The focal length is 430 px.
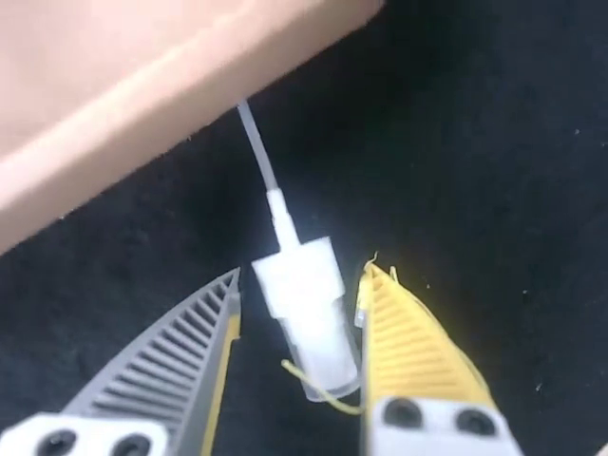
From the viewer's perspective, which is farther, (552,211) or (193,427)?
(552,211)

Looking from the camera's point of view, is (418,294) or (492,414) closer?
(492,414)

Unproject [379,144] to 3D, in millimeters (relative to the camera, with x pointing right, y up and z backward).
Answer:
(29, 26, -145)

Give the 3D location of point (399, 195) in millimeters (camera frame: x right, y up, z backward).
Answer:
(36, 9, -147)

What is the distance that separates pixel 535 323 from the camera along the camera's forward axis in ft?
0.51

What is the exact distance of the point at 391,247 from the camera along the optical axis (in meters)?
0.15

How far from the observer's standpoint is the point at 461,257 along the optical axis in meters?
0.15

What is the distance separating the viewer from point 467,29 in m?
0.15

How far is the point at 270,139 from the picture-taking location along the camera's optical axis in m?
0.14

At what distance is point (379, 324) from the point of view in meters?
0.11

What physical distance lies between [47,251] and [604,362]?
198 mm

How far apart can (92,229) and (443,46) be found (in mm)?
132

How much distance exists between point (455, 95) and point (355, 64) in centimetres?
3.6

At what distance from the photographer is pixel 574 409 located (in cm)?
15.8

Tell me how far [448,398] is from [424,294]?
6.9 centimetres

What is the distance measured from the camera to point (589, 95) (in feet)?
0.50

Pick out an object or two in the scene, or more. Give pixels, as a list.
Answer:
- cardboard box (143,124)
